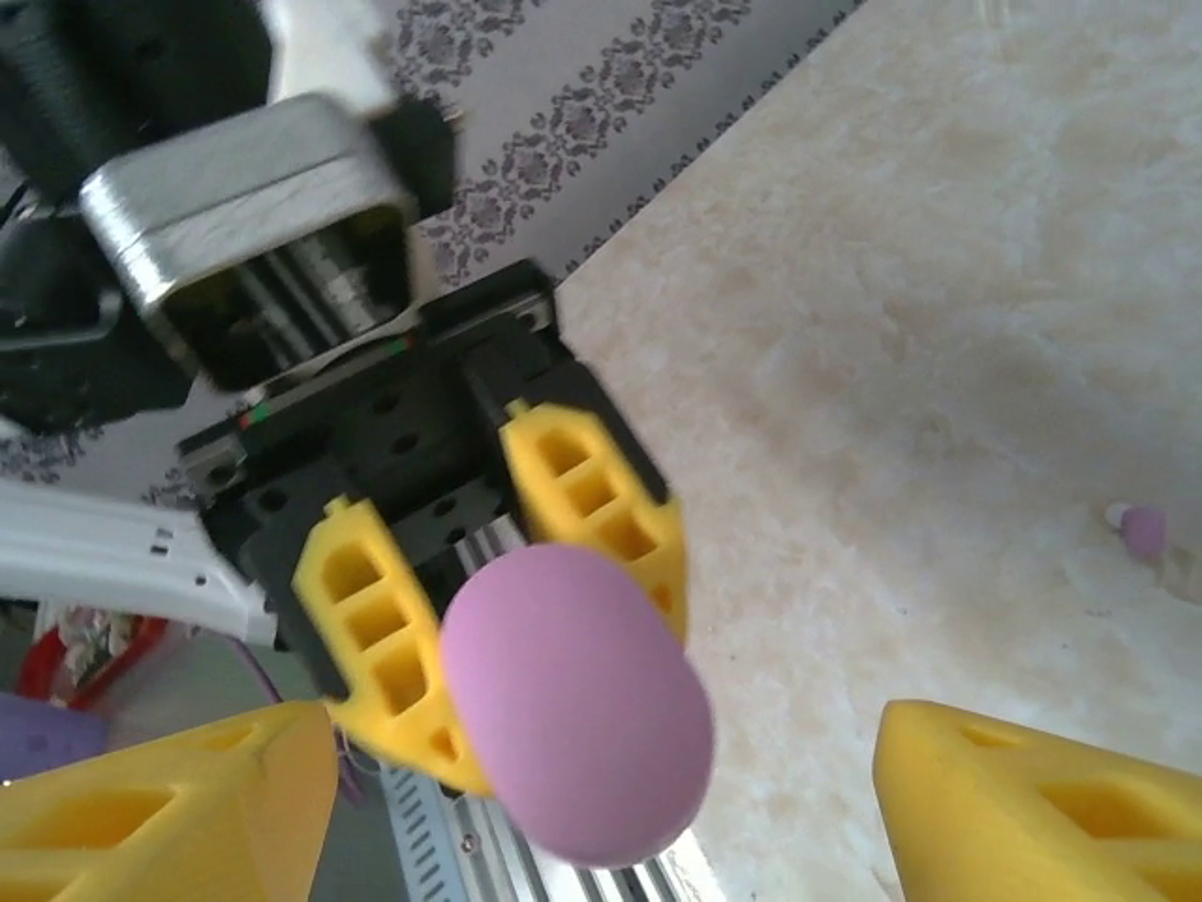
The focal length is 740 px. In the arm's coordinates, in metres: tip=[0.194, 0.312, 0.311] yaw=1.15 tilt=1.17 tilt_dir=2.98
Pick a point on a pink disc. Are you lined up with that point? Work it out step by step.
Pink disc: at (583, 703)
Where the gripper would land if it went straight down: below the image
Error right in the image ≈ -0.018 m
Error up in the image ≈ 0.013 m
Image right, in the arm's axes = (cos(yaw), sin(yaw)) = (cos(1.15), sin(1.15)) = (0.408, 0.913)
Image up, in the arm's axes = (-sin(yaw), cos(yaw)) = (-0.913, 0.408)
Move = error right × image right + error up × image up = -0.018 × (0.408, 0.913) + 0.013 × (-0.913, 0.408) = (-0.019, -0.011) m
Target = tip + move = (0.194, 0.312) + (-0.019, -0.011) = (0.175, 0.301) m
Distance to move = √((-0.019)² + (-0.011)²) = 0.022 m
Lined up (within 0.02 m)? 0.022 ≥ 0.02, so no
